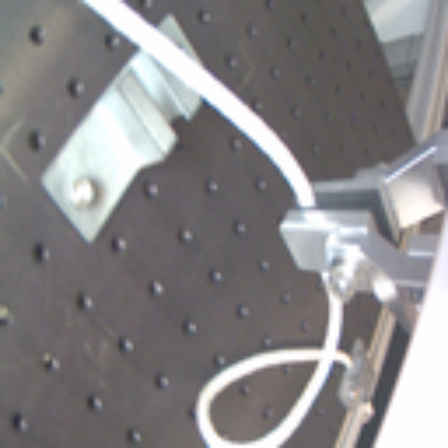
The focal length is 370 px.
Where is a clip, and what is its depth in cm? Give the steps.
Location: (110, 131)
Endpoints: (85, 119), (146, 171)
Size in pixels = √((146 - 85)² + (171 - 119)²) = 80 px
Actual size ≈ 3.2 cm
Distance from the camera = focal length × actual size / size in pixels = 370 × 3.2 / 80 = 14.8 cm
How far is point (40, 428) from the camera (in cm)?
13.7
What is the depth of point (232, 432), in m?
0.199
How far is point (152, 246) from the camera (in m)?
0.171
